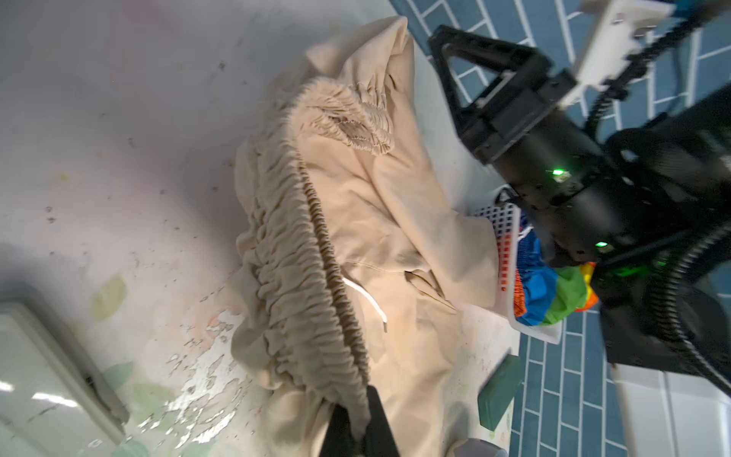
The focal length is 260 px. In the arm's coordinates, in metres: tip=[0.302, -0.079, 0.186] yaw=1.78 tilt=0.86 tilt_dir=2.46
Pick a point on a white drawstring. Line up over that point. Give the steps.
White drawstring: pixel (367, 296)
Spot straight below the gripper: (215, 314)
Gap right in the picture: about 0.162 m
Gap up in the picture: about 0.000 m
Picture right, in the arm's axes = (cos(yaw), sin(yaw)) = (cos(1.78), sin(1.78)) = (-0.208, 0.978)
Picture up, in the arm's axes = (-sin(yaw), cos(yaw)) = (-0.978, -0.208)
Move = gap right * picture right + gap up * picture up = 0.162 * (-0.208, 0.978) + 0.000 * (-0.978, -0.208) = (-0.034, 0.158) m
Goal = tip + move = (0.302, -0.079) + (-0.034, 0.158) = (0.268, 0.079) m
Length of the move = sqrt((-0.034)^2 + 0.158^2) = 0.162 m
Already lined up (within 0.02 m)? 0.162 >= 0.02, so no
